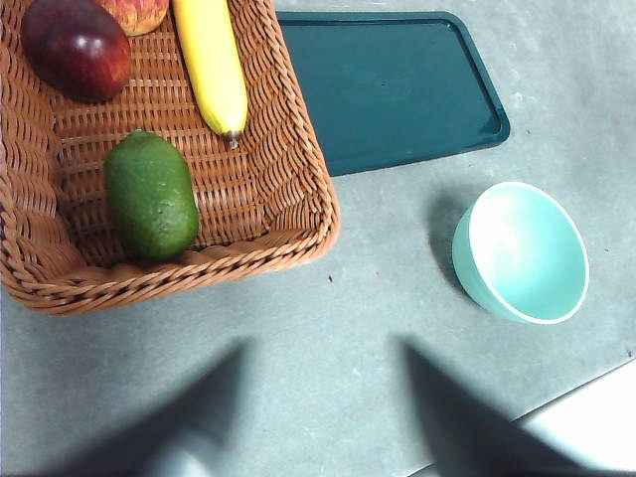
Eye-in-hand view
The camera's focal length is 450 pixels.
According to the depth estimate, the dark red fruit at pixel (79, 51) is 27.8 centimetres from the camera.
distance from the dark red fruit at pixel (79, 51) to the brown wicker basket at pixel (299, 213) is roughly 17.0 centimetres
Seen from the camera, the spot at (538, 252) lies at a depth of 42.4 centimetres.
